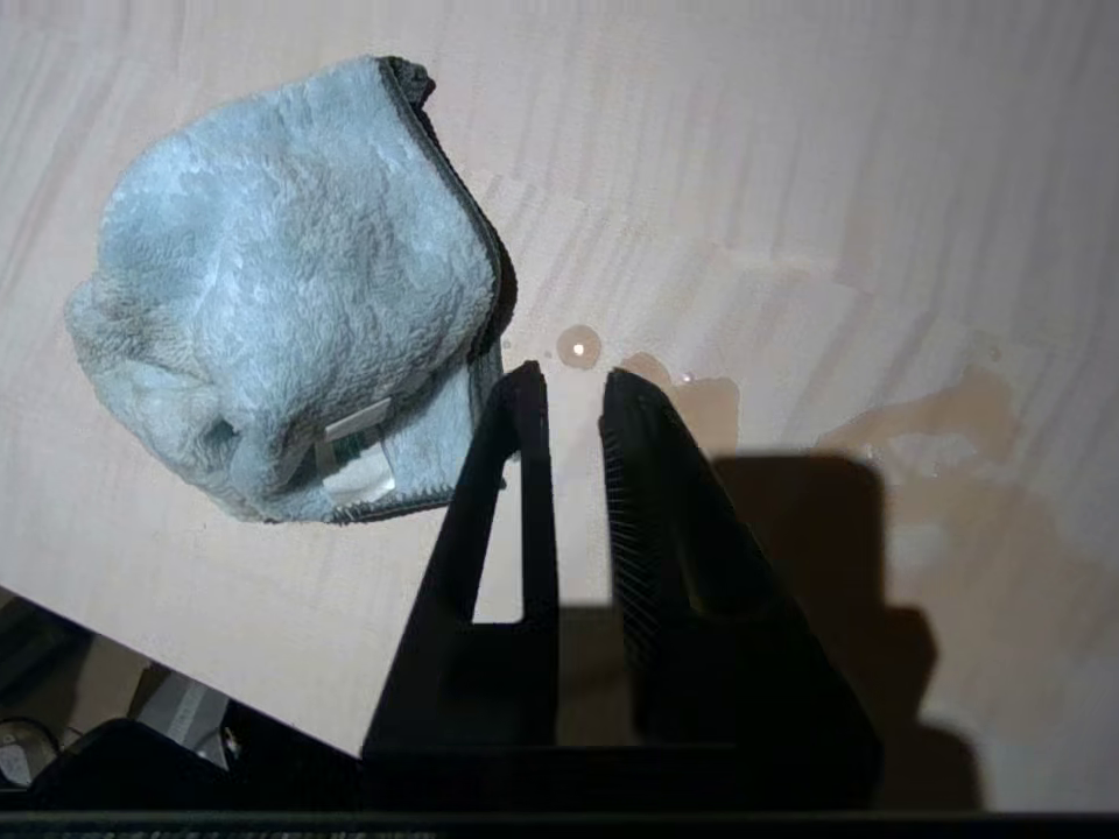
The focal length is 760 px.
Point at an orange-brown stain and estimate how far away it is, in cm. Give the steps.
Pixel: (1027, 604)
Opposite edges: (920, 398), (1061, 701)
Size in pixels = sqrt((1061 - 920)**2 + (701 - 398)**2) = 334 px
Real size ~ 10.1 cm
Depth = focal length * real size / size in pixels = 760 * 10.1 / 334 = 23.0 cm
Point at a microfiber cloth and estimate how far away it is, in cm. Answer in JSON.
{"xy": [281, 307], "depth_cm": 19.8}
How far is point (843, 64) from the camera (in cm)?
23.9
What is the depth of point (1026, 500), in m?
0.229
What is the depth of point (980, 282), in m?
0.232
